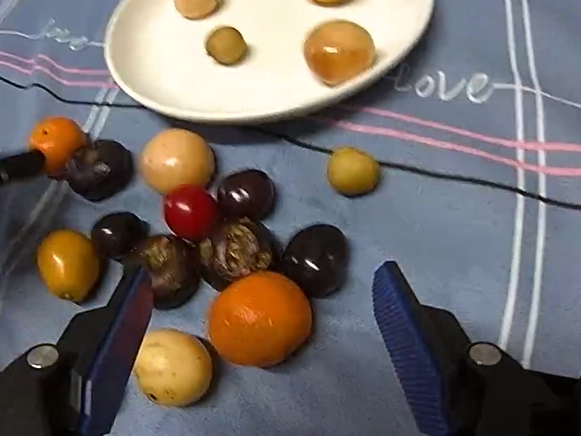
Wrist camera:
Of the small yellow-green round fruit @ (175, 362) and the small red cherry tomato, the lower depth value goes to the small yellow-green round fruit.
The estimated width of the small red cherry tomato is three centimetres.
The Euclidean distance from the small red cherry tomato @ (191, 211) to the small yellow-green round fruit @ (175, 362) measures eight centimetres.
